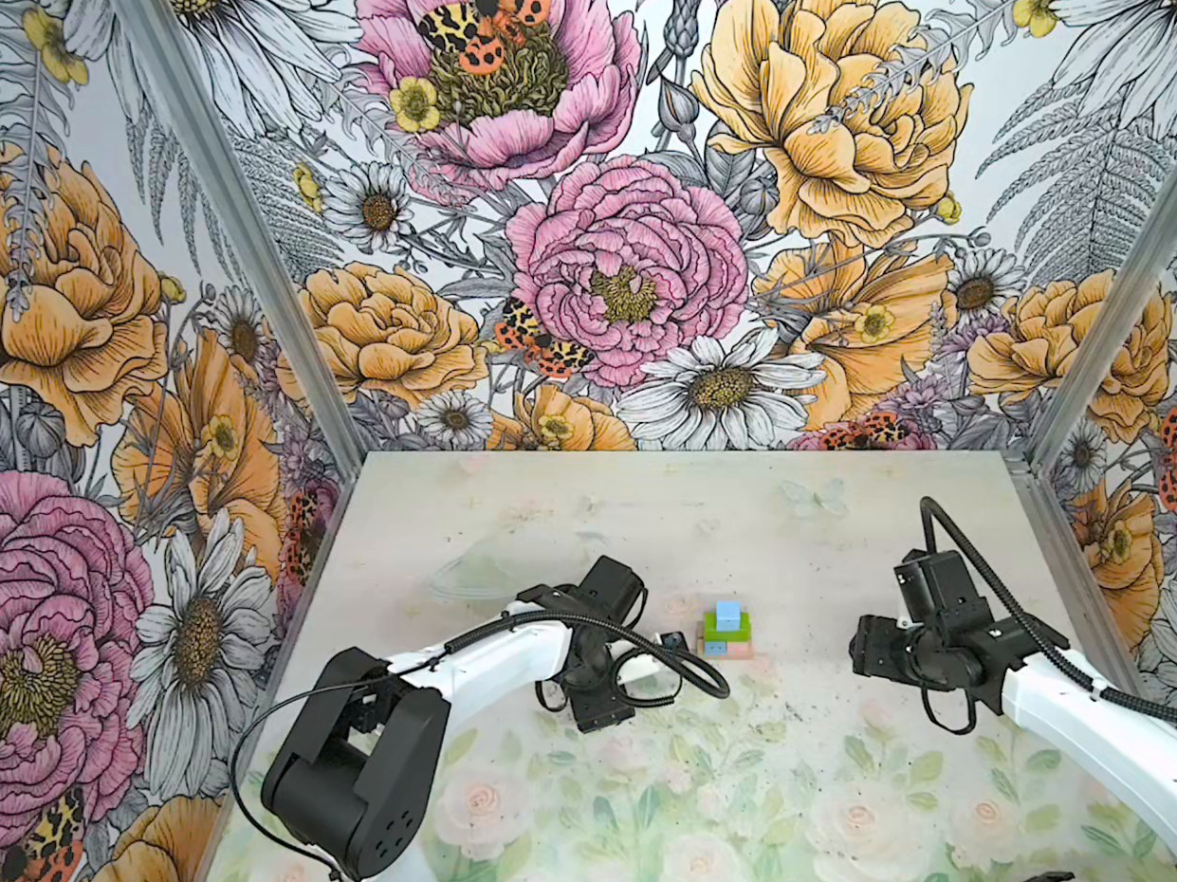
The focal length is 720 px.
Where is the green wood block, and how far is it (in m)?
(710, 632), 0.949 m
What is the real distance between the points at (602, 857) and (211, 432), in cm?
69.2
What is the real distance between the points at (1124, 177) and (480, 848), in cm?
114.6
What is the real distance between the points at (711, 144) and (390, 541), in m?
0.729
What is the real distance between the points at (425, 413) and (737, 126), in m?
0.658
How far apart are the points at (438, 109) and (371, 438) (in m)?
0.568
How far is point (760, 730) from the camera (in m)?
0.922
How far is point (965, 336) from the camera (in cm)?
109.9
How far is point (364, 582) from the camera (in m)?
1.057
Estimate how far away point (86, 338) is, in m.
0.689
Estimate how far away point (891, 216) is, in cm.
95.6
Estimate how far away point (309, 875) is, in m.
0.807
